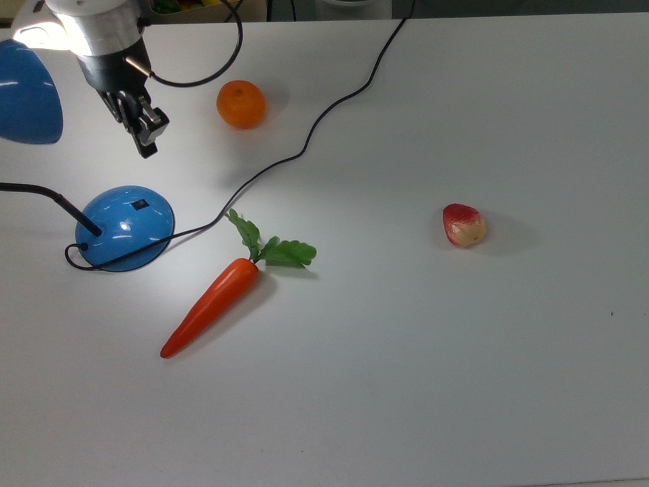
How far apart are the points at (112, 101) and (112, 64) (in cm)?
8.4
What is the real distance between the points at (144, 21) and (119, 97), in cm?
11.3
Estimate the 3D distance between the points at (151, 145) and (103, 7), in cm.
21.8
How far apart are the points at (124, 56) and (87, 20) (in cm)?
7.1
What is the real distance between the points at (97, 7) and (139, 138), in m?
0.200
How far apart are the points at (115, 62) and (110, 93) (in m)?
0.043
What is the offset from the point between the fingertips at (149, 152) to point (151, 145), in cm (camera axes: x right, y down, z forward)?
1.2, -0.7, -2.1
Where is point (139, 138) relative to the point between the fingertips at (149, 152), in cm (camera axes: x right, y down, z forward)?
0.5, -1.1, -4.3
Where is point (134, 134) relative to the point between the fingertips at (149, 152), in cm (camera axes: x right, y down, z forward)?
-0.2, -1.6, -4.2
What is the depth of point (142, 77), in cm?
70.3
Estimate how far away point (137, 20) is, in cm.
65.5
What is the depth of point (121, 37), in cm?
64.5
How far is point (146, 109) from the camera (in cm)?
72.2
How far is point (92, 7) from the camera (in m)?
0.607
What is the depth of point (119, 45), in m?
0.649
